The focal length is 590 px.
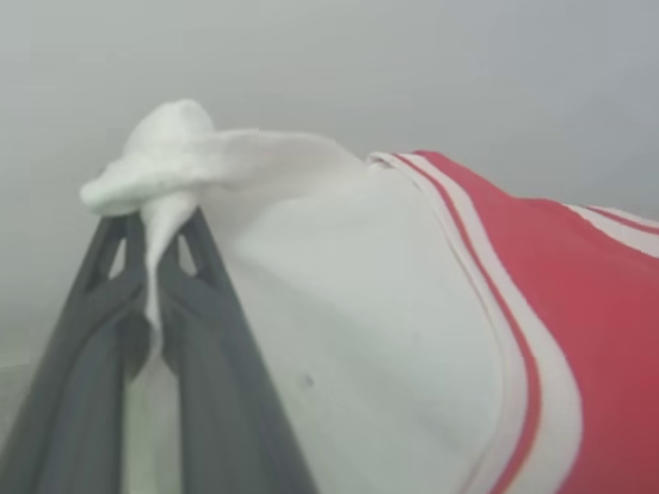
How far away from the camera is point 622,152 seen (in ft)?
2.226

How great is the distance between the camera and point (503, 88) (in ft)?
1.878

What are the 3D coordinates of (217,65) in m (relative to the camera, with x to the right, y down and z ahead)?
(-0.088, -0.147, 0.458)

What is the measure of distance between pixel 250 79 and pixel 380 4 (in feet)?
0.394

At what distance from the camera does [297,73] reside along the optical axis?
0.489 m

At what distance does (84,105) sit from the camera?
0.439m

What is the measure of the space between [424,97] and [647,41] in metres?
0.215

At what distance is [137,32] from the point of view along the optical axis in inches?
16.39

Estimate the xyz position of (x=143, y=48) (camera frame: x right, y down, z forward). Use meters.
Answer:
(-0.141, -0.155, 0.426)

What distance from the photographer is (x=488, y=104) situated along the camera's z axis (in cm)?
57.8

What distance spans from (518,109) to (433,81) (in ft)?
0.328

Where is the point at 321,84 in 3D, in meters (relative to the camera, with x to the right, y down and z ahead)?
(-0.005, -0.139, 0.502)

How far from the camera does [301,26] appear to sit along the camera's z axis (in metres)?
0.462

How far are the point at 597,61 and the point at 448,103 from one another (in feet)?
0.474

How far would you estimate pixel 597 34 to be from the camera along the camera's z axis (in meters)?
0.566

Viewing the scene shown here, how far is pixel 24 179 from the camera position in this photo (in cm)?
46.5
